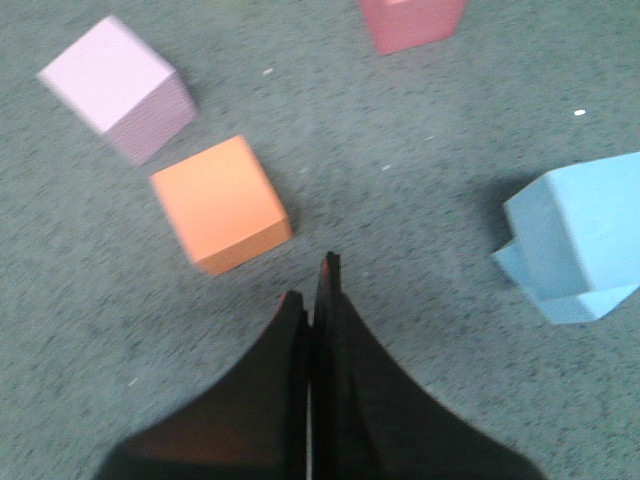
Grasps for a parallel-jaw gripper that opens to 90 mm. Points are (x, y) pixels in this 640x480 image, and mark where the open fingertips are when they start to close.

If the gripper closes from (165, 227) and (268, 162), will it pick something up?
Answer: Yes

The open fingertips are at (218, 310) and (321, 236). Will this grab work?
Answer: No

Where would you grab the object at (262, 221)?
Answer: [[168, 240], [283, 184]]

